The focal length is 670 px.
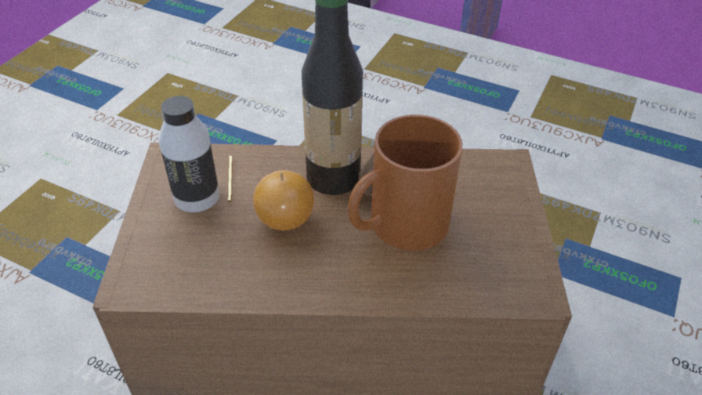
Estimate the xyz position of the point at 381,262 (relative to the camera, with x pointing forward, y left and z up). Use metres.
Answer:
(0.657, -0.030, -0.063)

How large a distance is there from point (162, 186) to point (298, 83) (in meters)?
0.669

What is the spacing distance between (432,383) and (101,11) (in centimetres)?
124.4

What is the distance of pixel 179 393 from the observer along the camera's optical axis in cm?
71.9

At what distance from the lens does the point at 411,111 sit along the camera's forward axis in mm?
1293

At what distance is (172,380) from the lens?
2.294 ft

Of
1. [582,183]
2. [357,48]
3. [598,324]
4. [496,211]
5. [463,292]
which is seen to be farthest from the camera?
[357,48]

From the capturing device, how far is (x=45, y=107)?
1290mm

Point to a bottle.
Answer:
[187, 156]

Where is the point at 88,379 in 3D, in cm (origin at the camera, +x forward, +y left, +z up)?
(88.2, 34.5, -23.9)

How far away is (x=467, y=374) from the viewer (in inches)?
26.81

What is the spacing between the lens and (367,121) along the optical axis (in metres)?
1.269

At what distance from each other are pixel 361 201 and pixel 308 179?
0.064 metres

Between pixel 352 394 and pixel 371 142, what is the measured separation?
60.1cm

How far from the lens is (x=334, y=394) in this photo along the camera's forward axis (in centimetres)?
71.5

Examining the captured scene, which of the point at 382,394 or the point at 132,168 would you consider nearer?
the point at 382,394

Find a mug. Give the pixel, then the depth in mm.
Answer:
(408, 192), 612 mm

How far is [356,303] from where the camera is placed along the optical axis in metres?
0.622

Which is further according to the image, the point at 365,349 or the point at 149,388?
the point at 149,388
